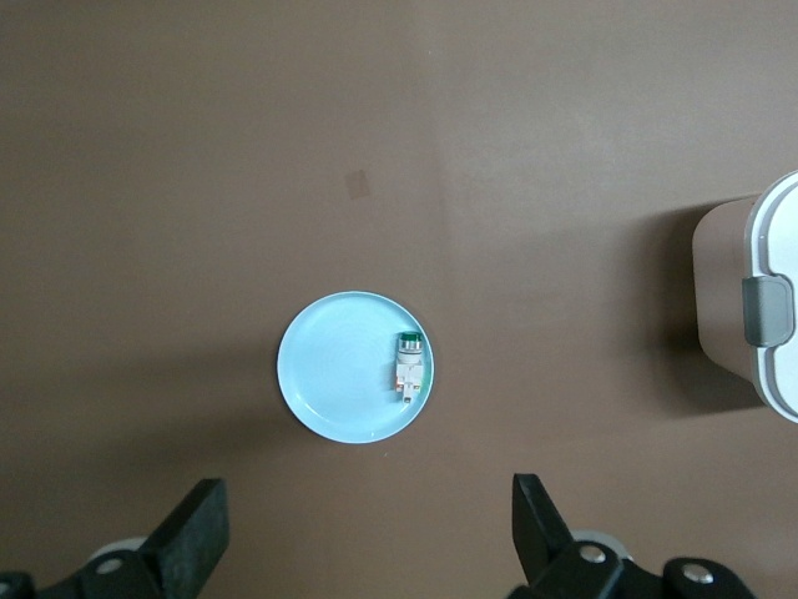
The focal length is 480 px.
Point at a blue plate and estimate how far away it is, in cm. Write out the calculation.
Pixel: (338, 399)
Opposite edges: (277, 366), (433, 366)
Size in pixels = 433 - 277 = 156 px
Physical size ~ 18.5 cm
Distance = focal length * physical size / size in pixels = 480 * 18.5 / 156 = 56.9 cm
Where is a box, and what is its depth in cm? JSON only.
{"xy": [779, 301], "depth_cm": 42.8}
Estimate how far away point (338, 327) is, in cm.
57.7
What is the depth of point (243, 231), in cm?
56.5
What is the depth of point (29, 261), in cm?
56.6
